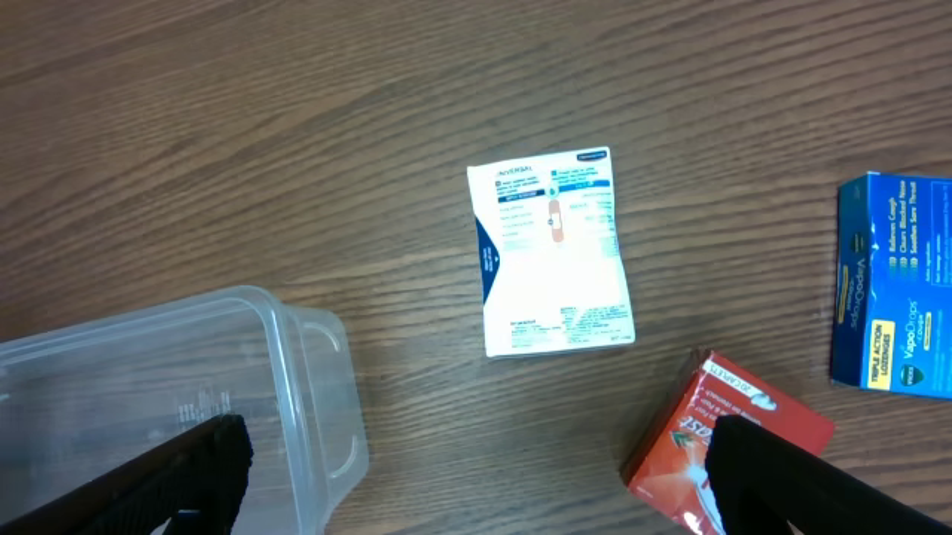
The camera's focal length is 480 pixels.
If only the left half of the picture were kept, would the blue box at pixel x=894, y=280 be cropped out?
(A) yes
(B) no
(A)
If I pad the canvas so the blue box at pixel x=894, y=280 ends up centred, which side needs no padding, left or right?
(A) right
(B) left
(B)
